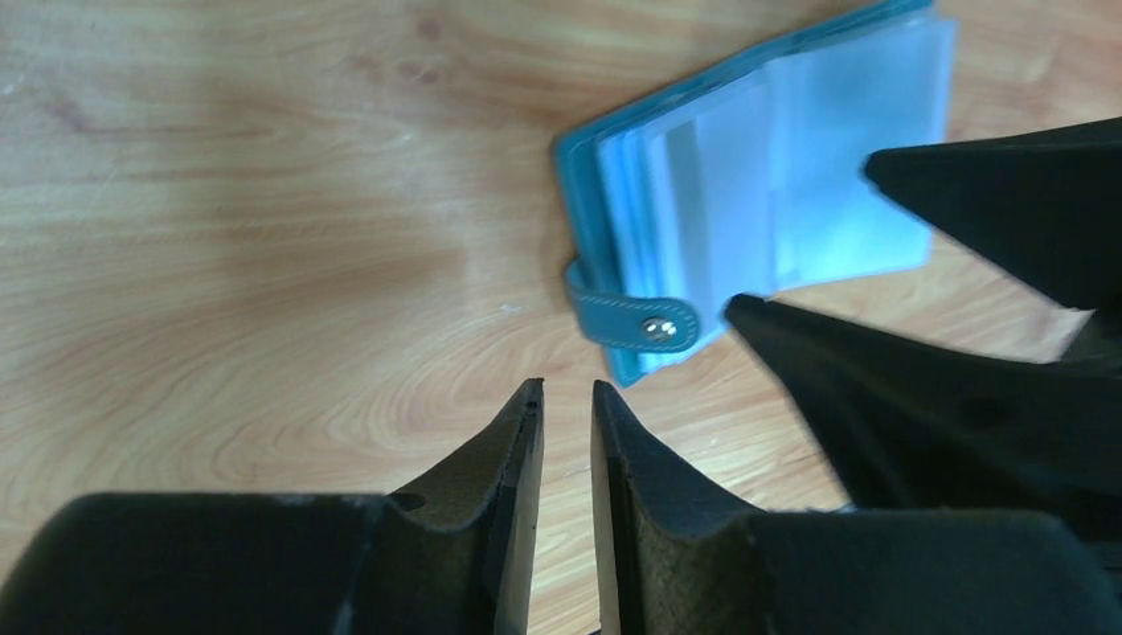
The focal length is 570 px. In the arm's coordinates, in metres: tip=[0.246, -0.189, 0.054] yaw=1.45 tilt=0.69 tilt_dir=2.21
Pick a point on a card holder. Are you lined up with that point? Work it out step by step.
Card holder: at (723, 205)
Going straight down, the gripper lands at: (489, 321)
Offset right in the picture ≈ 0.085 m
Offset up in the picture ≈ 0.032 m
Picture right, in the arm's axes = (cos(yaw), sin(yaw)) = (cos(1.45), sin(1.45)) = (0.121, 0.993)
Picture up, in the arm's axes = (-sin(yaw), cos(yaw)) = (-0.993, 0.121)
Move = offset right × picture right + offset up × picture up = 0.085 × (0.121, 0.993) + 0.032 × (-0.993, 0.121) = (-0.021, 0.088) m
Target = tip + move = (0.246, -0.189) + (-0.021, 0.088) = (0.225, -0.101) m
Length of the move = √((-0.021)² + 0.088²) = 0.090 m
Lined up (within 0.02 m)? 0.090 ≥ 0.02, so no
